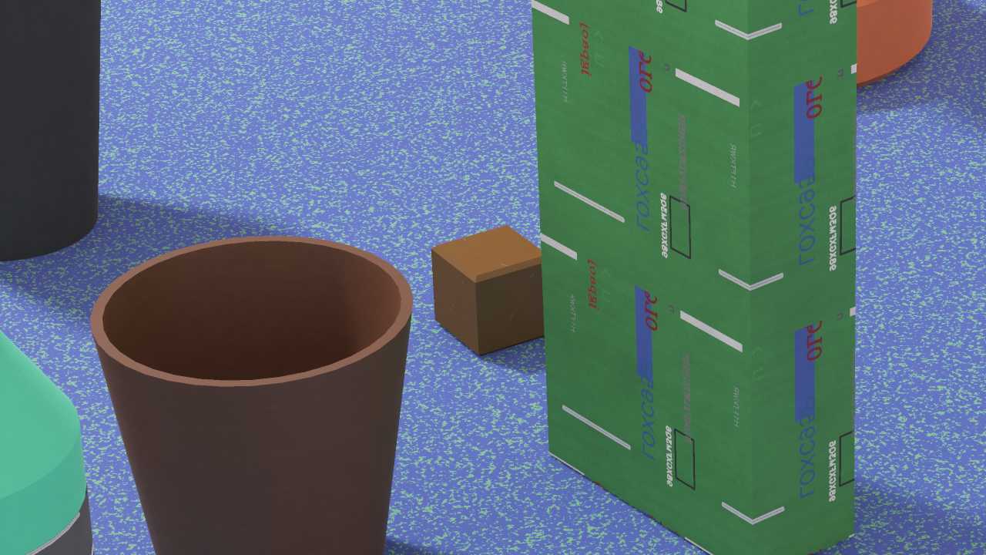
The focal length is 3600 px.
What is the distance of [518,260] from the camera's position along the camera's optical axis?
1024mm

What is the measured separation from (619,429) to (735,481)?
0.155 ft

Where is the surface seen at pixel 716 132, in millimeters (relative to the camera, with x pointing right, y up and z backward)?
(54, 35, -868)

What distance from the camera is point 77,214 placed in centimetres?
110.0

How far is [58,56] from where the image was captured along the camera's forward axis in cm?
106.7

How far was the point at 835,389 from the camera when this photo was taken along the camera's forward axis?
0.908 metres

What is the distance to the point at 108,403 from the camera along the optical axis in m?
1.013

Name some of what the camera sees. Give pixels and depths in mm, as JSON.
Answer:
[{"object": "block", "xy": [489, 289], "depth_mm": 1019}]

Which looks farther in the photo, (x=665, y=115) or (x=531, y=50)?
(x=531, y=50)

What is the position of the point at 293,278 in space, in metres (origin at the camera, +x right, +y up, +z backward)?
(-0.051, 0.000, -0.928)

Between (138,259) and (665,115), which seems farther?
(138,259)

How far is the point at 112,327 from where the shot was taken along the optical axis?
2.957 ft

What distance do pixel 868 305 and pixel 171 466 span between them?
0.833 feet

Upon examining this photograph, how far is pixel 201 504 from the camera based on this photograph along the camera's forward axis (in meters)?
0.883

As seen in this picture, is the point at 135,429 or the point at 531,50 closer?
the point at 135,429

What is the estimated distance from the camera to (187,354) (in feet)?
3.047

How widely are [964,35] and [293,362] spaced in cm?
36.7

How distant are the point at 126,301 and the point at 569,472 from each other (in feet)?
0.445
